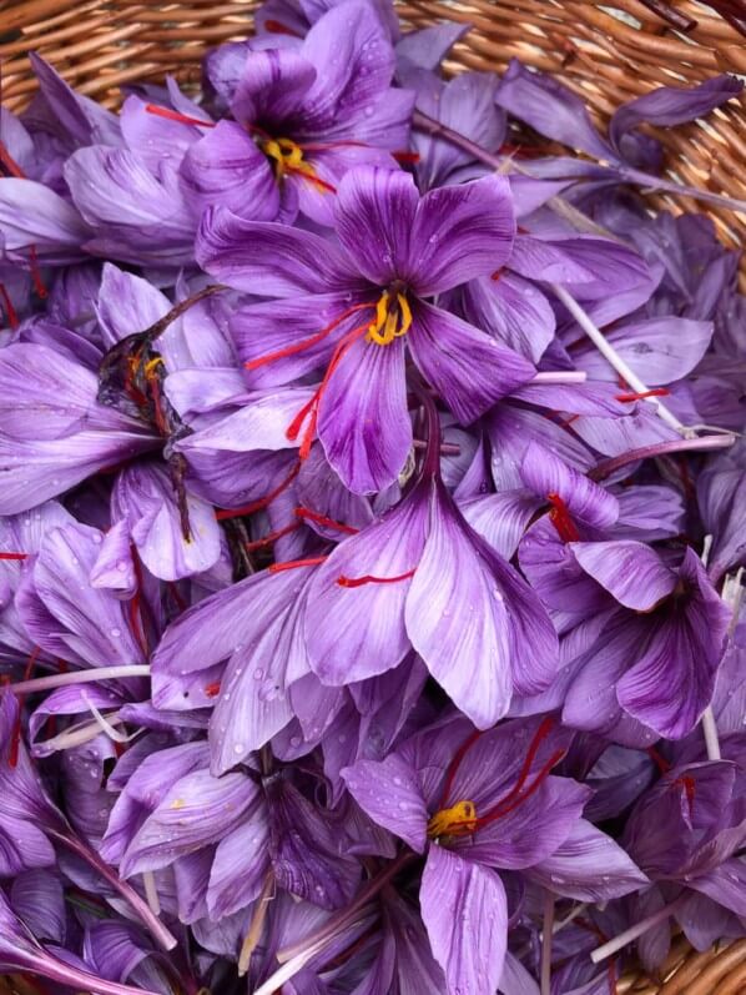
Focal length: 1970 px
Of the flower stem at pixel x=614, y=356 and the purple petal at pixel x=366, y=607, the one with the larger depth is the flower stem.
